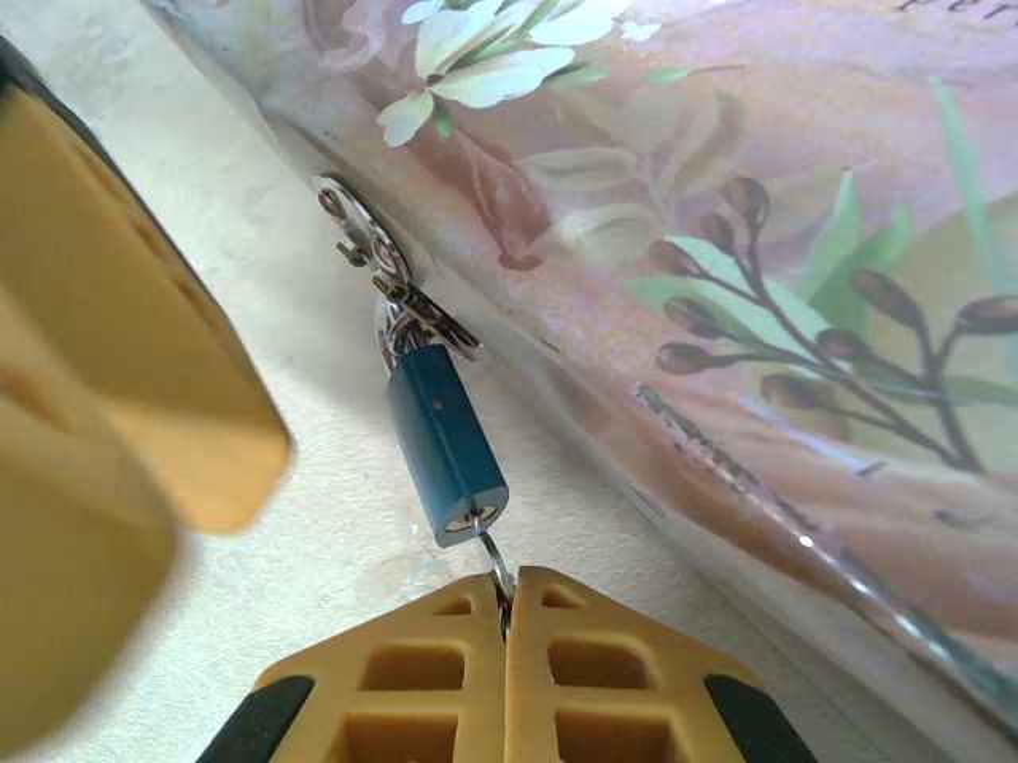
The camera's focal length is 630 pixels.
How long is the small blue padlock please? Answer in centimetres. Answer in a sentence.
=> The maximum extent of the small blue padlock is roughly 2.8 centimeters.
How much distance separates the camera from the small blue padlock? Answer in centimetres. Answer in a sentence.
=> The image puts the small blue padlock at a depth of 8.6 centimeters.
